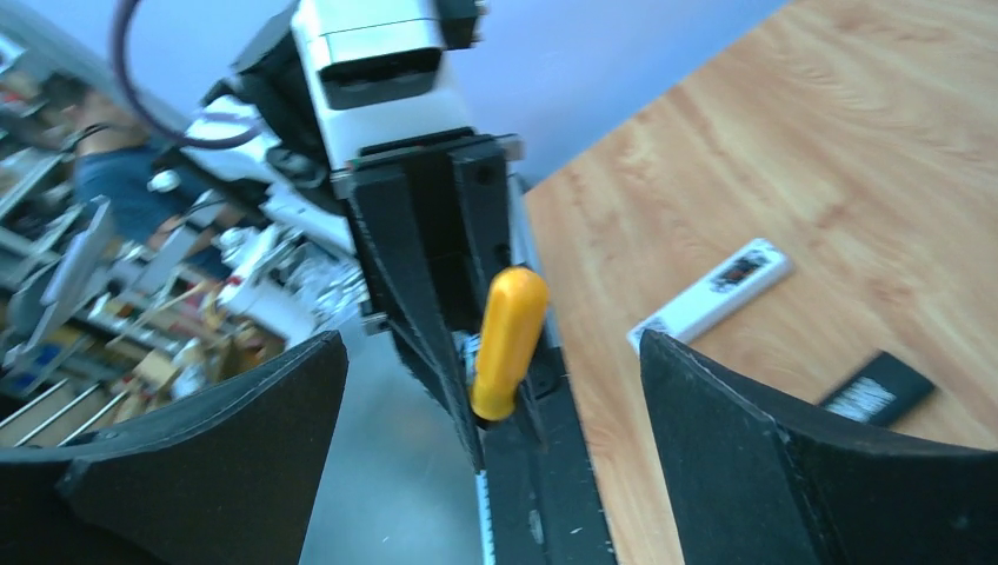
The span of the yellow-handled screwdriver near column 518, row 288 from edge to edge is 0.018m.
Looking at the yellow-handled screwdriver near column 518, row 288 and the white remote near column 757, row 267, the camera sits closer to the yellow-handled screwdriver.
